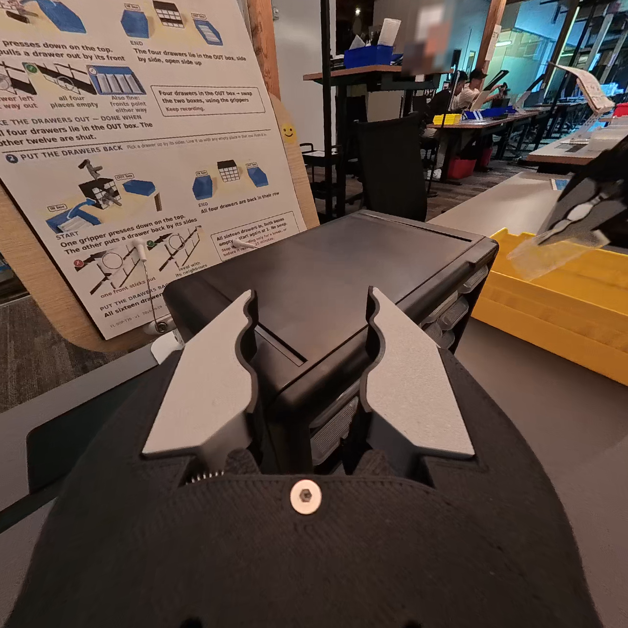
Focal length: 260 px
The camera's distance to pixel (514, 308) is greater than its distance to the grey bench at (530, 425) by 9.7cm.
The instruction poster at (129, 136) lies at roughly 25.7cm from the camera.
The z-distance from the camera to pixel (167, 515) is 4.8cm.
The grey bench at (530, 425) and pixel (324, 575) are 40.0cm apart.
Measured in 3D, the distance from pixel (451, 214) to the instruction poster at (129, 136) is 105.3cm.
Along the camera's viewing axis, pixel (305, 454) is 14.3cm out.
